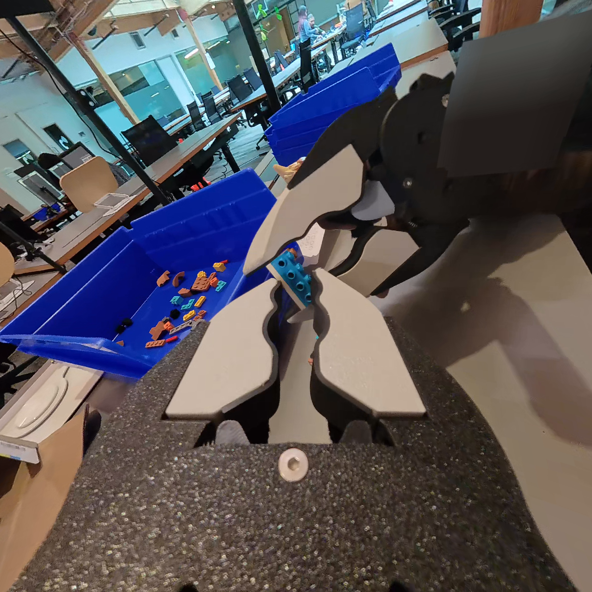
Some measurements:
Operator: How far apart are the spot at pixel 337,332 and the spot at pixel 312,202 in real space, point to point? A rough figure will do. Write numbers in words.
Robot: Three inches
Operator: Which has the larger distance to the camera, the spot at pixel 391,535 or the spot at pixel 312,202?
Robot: The spot at pixel 312,202
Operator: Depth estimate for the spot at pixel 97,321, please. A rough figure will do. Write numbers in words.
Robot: Fourteen inches
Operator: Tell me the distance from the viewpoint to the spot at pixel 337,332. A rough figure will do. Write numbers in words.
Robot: Three inches
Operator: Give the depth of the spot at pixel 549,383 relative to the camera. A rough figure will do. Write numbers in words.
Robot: Seven inches
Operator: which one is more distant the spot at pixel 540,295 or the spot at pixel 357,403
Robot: The spot at pixel 540,295
